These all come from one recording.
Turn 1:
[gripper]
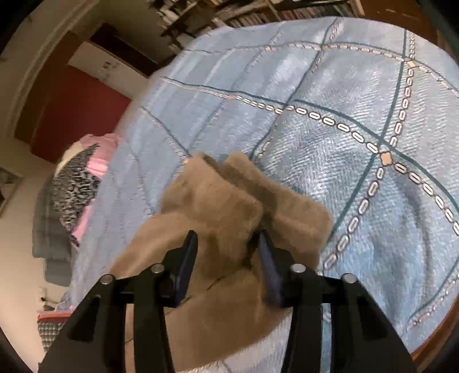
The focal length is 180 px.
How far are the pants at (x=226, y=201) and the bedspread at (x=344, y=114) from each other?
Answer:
approximately 13.3 cm
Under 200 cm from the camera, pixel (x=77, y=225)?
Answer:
yep
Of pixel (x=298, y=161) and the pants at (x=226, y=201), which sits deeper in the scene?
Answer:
pixel (x=298, y=161)
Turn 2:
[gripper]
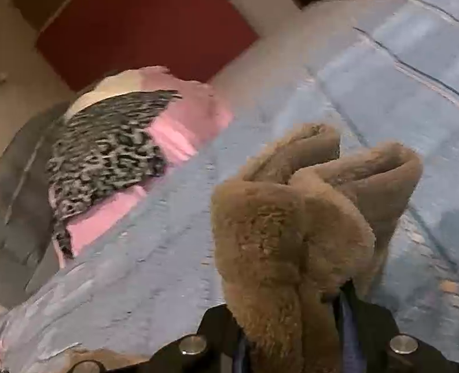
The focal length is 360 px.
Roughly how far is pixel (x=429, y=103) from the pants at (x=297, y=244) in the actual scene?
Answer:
approximately 37.3 cm
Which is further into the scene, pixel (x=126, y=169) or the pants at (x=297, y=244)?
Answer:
pixel (x=126, y=169)
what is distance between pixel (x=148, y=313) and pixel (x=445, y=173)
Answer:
approximately 45.7 cm
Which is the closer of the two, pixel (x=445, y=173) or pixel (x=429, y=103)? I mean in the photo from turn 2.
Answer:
pixel (x=445, y=173)
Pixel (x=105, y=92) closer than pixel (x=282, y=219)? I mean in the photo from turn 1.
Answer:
nope
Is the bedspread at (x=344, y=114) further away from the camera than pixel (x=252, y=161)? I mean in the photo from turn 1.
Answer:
nope
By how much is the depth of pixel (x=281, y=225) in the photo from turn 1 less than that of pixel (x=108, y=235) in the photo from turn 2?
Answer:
74.7 cm
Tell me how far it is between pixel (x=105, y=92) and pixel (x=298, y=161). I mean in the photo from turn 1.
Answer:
approximately 367.9 cm
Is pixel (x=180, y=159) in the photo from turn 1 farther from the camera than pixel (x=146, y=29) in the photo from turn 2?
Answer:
nope
